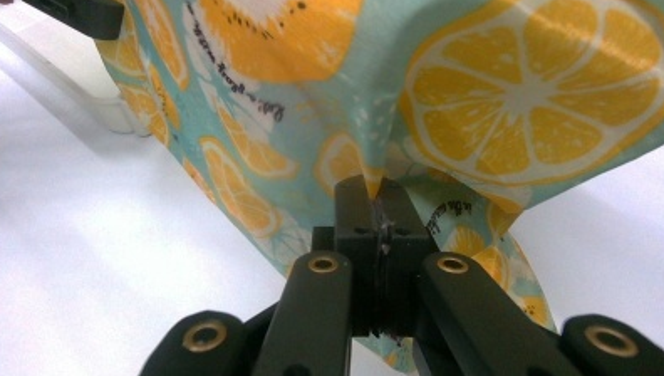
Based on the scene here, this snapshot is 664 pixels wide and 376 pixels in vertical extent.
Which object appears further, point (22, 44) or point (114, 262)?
point (22, 44)

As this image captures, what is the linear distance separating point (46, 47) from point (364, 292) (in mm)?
451

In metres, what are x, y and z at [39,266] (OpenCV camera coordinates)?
(-0.185, 0.049, 0.228)

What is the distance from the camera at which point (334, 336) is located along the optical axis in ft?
0.182

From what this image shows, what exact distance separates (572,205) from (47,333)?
359mm

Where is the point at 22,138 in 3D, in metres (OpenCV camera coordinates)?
(-0.253, -0.041, 0.295)

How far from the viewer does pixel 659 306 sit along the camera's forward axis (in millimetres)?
229

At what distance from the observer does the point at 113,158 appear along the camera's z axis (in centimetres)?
28.6

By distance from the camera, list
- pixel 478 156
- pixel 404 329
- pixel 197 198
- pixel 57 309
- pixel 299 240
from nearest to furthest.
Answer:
pixel 404 329 → pixel 478 156 → pixel 299 240 → pixel 57 309 → pixel 197 198

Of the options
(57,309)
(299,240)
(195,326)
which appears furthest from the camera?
(57,309)

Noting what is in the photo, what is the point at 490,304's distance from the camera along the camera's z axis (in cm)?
6.2

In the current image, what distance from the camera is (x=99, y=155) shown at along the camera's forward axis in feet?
0.945

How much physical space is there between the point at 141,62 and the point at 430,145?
15.6 centimetres

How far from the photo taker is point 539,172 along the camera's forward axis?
0.323ft

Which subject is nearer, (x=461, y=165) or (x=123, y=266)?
(x=461, y=165)

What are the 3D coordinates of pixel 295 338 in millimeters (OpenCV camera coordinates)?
(-5, 23, 55)

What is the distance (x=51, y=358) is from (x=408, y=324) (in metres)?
0.213

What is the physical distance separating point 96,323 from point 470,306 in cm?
22.3

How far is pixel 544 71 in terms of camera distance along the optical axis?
0.091 m

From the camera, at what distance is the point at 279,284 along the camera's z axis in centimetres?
22.6

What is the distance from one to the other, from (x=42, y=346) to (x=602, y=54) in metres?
0.279

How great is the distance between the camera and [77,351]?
198 millimetres
